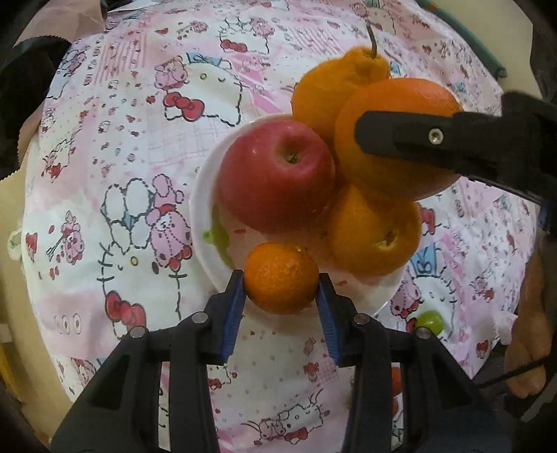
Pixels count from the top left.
Give a pixel on a white plate, and its distance along the optical axis in cm. Answer: (204, 206), 15.2 centimeters
Locate a small mandarin with one point. Answer: (281, 278)
Give a pixel on a small green fruit, and its distance along the optical axis in cm. Answer: (430, 321), 16.9 centimeters
Is a red apple visible? (yes/no) Answer: yes
